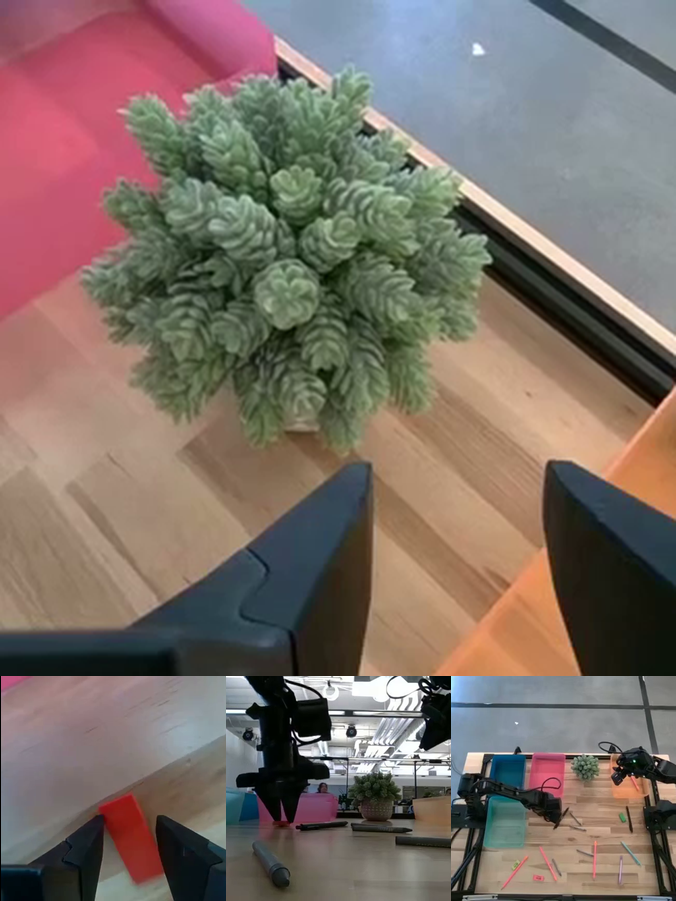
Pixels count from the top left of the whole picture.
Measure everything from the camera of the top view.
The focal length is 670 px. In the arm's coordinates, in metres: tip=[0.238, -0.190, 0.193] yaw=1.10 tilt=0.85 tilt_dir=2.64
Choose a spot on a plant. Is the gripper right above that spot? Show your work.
Plant: at (280, 254)
Going straight down, the gripper lands at: (411, 643)
Gap right in the picture ≈ -0.049 m
Gap up in the picture ≈ 0.107 m
Picture right, in the arm's axes = (cos(yaw), sin(yaw)) = (cos(1.10), sin(1.10)) = (0.454, 0.891)
Picture up, in the arm's axes = (-sin(yaw), cos(yaw)) = (-0.891, 0.454)
Move = gap right * picture right + gap up * picture up = -0.049 * (0.454, 0.891) + 0.107 * (-0.891, 0.454) = (-0.118, 0.005) m
Goal = tip + move = (0.238, -0.190) + (-0.118, 0.005) = (0.120, -0.185) m
Distance to move = sqrt((-0.118)^2 + 0.005^2) = 0.118 m
Lined up (within 0.02 m)? 0.118 >= 0.02, so no
